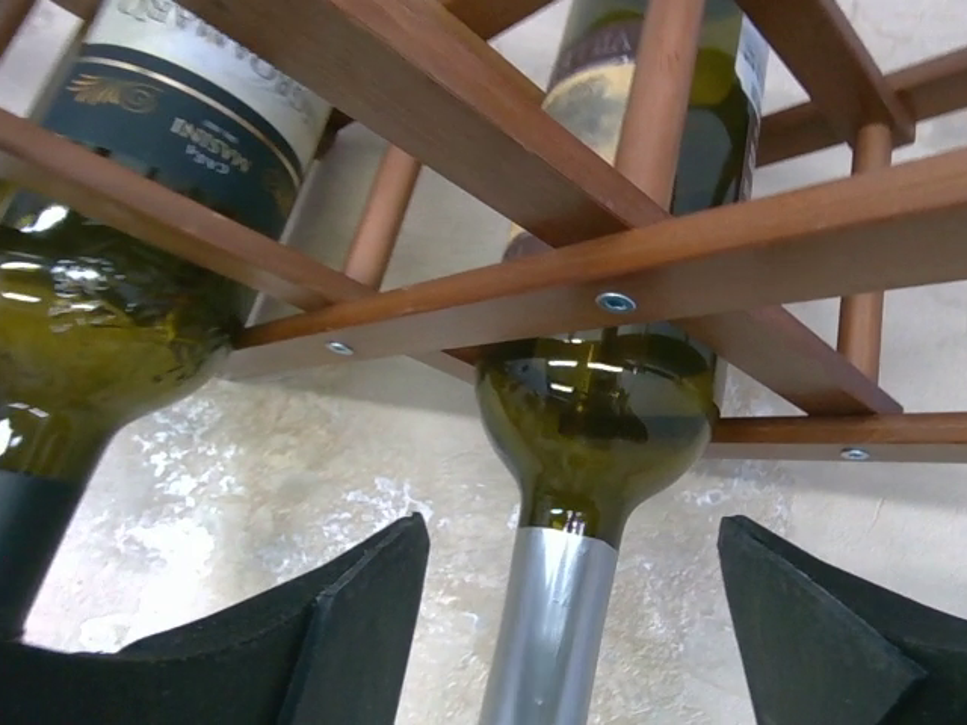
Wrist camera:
Which side edge, left or right, could the bottle seen at (97, 323) reach with the shorter sideways trip?
Left
Would you agree or disagree with calling it a mistake to say the bottle seen at (97, 323) is right of the gripper from the camera's view?
Agree
